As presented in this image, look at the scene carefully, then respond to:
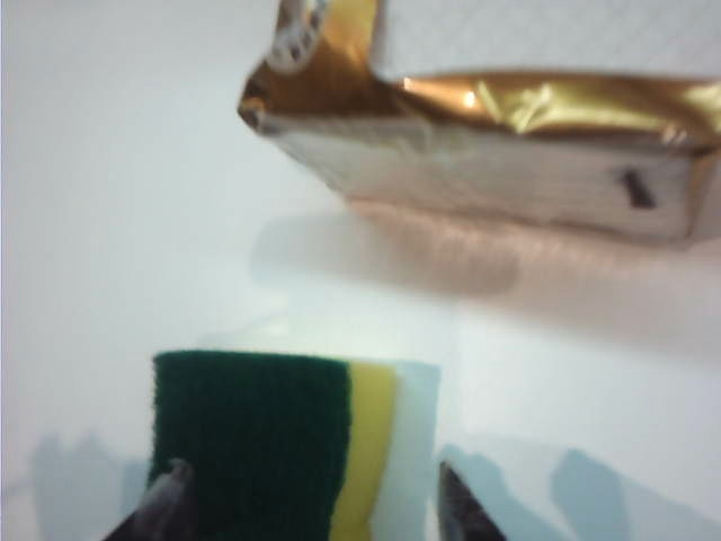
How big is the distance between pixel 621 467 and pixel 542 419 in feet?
0.063

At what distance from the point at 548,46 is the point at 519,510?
104 mm

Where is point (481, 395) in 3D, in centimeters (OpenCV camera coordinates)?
(3.0, 3.3, 13.5)

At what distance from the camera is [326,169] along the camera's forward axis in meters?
0.139

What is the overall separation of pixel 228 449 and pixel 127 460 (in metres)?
0.087

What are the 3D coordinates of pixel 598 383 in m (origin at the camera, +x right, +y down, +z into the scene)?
(0.055, 0.027, 0.122)

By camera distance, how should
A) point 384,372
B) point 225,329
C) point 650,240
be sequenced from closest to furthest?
point 650,240, point 384,372, point 225,329

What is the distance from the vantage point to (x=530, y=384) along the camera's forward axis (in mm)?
130

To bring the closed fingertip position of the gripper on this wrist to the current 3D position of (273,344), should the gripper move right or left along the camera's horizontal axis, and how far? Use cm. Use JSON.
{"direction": "left", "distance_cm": 2.3}

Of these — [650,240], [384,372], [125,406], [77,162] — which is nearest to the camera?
[650,240]

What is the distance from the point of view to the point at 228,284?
192 mm

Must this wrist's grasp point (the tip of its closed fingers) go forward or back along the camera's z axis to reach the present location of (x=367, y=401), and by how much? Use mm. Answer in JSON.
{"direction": "forward", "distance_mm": 35}

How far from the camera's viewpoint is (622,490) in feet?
0.378

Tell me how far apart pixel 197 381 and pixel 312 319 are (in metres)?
0.040

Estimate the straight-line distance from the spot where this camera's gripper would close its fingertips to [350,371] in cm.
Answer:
3.3

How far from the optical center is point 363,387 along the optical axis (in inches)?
5.09

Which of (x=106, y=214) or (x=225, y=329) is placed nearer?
(x=225, y=329)

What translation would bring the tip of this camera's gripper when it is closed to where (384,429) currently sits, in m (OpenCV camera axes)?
(0.014, 0.007, 0.045)

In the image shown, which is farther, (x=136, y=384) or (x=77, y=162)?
(x=77, y=162)

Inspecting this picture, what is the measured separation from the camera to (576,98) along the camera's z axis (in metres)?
0.081

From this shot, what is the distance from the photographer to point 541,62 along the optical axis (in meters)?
0.083

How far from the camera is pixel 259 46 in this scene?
209mm

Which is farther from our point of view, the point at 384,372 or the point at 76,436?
the point at 76,436

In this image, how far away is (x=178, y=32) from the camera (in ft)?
0.794

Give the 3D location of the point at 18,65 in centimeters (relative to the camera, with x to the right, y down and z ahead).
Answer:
(-22.6, -13.2, 33.2)

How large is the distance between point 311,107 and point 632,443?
4.04 inches

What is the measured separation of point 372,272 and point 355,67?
2.91 inches
